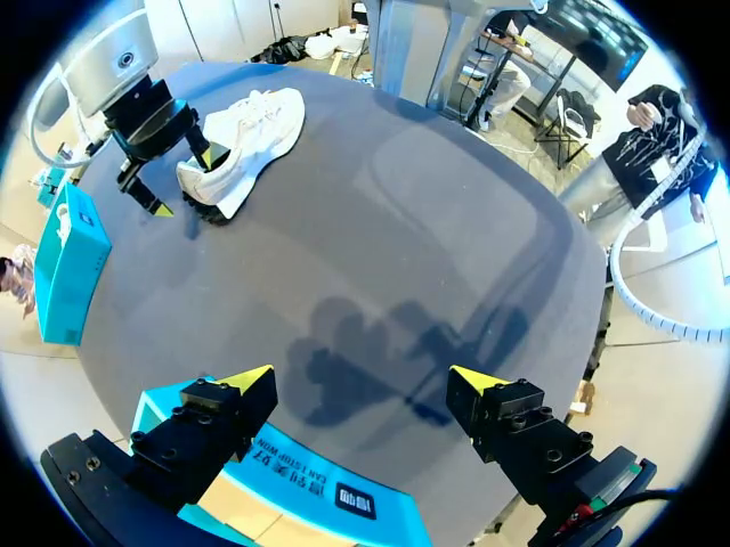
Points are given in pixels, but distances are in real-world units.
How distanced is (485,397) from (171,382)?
431 millimetres

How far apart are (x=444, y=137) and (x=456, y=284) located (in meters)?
0.292

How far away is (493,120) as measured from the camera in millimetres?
1438

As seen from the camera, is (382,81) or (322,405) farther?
(382,81)

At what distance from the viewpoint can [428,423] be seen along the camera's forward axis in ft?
0.944

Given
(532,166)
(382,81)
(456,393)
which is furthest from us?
(532,166)

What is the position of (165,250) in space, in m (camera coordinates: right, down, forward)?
(-0.351, -0.051, 0.322)

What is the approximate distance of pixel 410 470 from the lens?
0.269 meters

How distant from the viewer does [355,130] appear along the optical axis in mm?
386

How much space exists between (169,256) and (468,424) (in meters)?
0.461

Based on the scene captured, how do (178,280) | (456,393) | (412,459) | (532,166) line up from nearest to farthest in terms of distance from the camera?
(456,393) → (412,459) → (178,280) → (532,166)

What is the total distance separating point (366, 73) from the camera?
0.966 metres

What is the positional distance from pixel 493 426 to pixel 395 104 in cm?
54.5

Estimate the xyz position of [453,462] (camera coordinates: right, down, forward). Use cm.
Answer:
(13.9, 28.3, 27.3)

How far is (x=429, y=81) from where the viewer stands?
1.969 feet

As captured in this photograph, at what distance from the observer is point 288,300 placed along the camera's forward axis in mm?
317

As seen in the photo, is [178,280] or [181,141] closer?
[178,280]

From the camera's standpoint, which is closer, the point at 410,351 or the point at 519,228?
the point at 410,351

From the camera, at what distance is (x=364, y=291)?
1.063 ft

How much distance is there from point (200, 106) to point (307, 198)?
19.30 inches

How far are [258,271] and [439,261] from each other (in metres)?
0.262

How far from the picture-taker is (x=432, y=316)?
321 mm

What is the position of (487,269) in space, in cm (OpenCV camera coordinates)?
(19.3, -1.4, 34.0)
